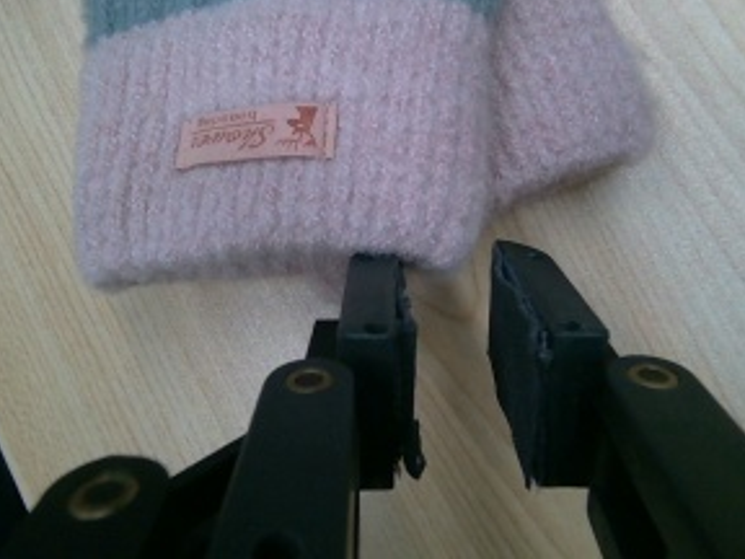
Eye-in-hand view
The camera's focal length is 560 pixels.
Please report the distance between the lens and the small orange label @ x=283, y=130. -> around 10.8 centimeters
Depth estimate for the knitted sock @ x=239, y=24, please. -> around 11.3 centimeters
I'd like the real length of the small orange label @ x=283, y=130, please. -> around 3.0 centimeters
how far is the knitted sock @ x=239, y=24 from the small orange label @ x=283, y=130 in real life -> around 2.5 centimeters
